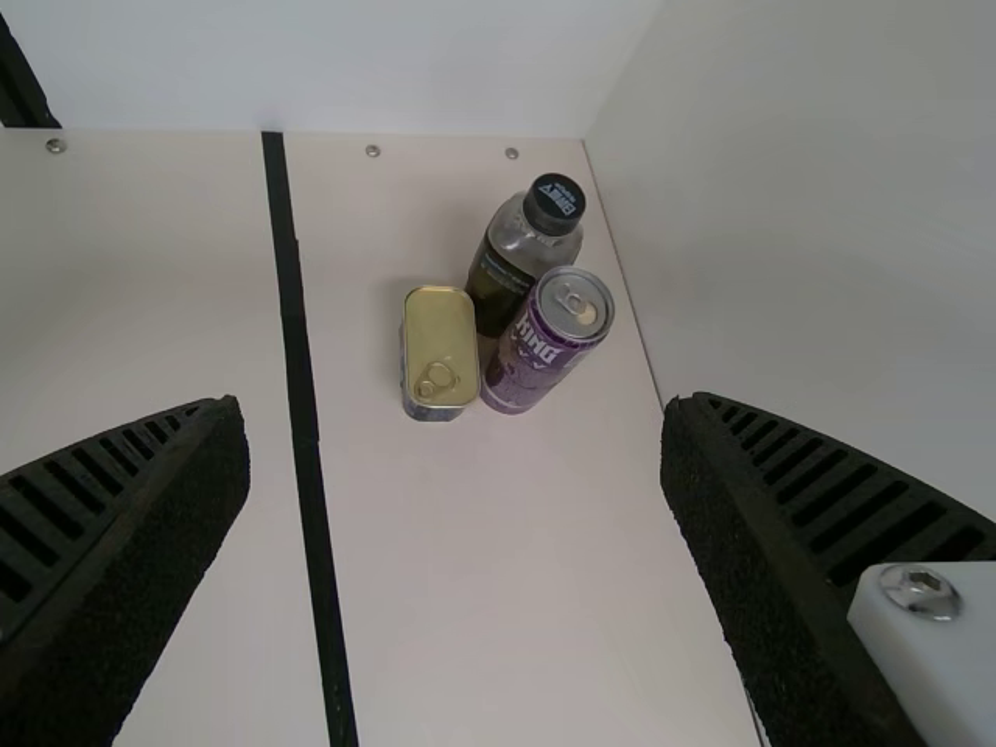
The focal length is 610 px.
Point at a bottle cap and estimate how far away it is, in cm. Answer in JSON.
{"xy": [554, 203], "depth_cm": 40.0}
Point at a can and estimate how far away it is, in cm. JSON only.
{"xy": [565, 318], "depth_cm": 38.8}
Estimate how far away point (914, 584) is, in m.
0.06
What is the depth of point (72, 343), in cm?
44.2
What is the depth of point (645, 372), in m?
0.57
